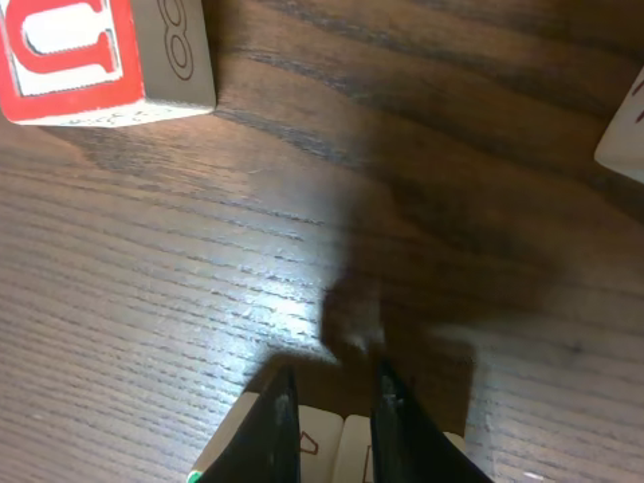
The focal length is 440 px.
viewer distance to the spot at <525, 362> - 103 millimeters.
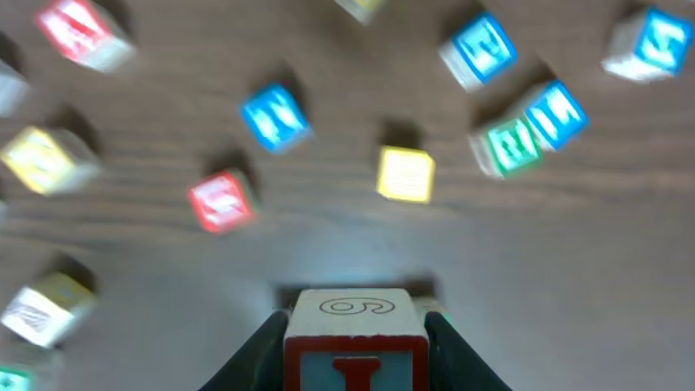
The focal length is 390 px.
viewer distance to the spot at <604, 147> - 279 millimeters.
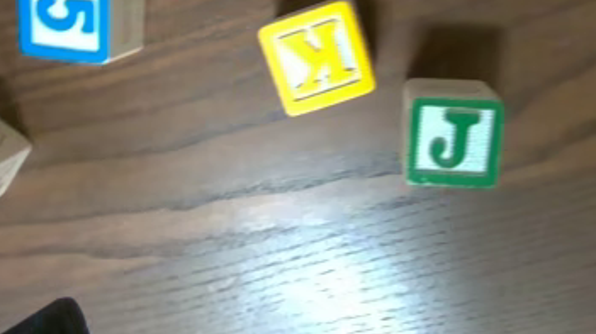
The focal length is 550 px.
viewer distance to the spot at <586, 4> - 183 millimeters.
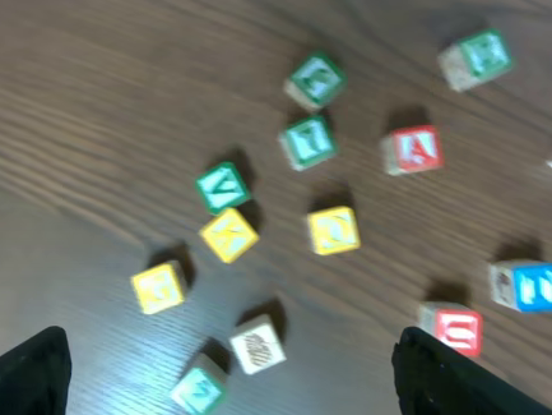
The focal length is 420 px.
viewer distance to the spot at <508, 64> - 314 millimeters.
